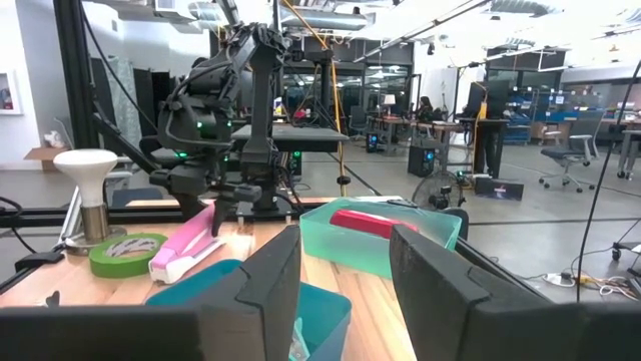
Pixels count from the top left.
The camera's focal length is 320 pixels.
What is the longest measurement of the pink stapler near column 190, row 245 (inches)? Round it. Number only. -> 5
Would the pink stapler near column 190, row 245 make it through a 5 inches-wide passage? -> yes
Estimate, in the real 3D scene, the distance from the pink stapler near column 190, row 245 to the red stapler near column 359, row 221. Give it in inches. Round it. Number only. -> 11
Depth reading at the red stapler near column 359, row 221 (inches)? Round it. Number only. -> 23
